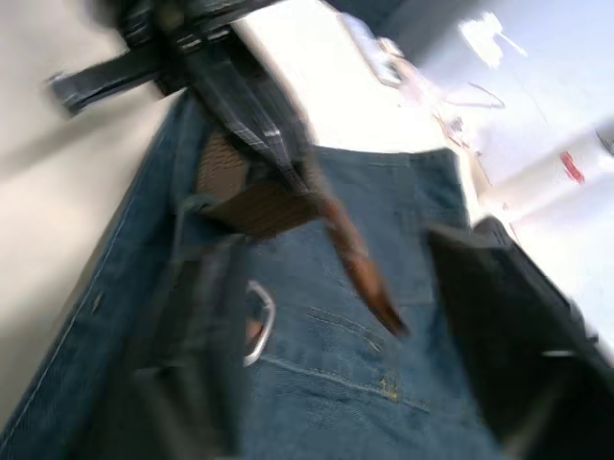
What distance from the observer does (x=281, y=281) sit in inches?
9.61

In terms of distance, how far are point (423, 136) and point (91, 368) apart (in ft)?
1.85

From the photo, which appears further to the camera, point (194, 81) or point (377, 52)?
point (377, 52)

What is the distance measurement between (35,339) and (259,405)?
104mm

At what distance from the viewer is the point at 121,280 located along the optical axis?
17.5cm

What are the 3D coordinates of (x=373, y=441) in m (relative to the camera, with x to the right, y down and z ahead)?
(0.040, 0.128, 0.225)

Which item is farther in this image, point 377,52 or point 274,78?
point 377,52

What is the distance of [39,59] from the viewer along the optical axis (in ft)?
0.71

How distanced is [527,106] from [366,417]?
0.66m

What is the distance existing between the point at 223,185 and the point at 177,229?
38 millimetres

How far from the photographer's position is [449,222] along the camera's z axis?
1.267 feet

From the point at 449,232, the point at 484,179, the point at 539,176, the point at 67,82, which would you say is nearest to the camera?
the point at 449,232

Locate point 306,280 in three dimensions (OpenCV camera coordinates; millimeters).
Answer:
(-1, 36, 260)

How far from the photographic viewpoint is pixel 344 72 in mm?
512

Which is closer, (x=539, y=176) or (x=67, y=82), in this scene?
(x=67, y=82)

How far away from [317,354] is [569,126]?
0.63 metres

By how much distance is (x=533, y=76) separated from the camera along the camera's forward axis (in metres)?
0.68

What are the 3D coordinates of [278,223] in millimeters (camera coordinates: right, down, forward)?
(-15, -2, 200)

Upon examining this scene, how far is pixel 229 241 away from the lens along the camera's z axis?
90 mm

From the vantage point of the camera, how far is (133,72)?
0.529 ft

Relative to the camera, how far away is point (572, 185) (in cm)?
53.9

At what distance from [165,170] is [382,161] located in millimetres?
246

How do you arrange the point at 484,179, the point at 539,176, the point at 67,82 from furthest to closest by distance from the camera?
the point at 484,179, the point at 539,176, the point at 67,82
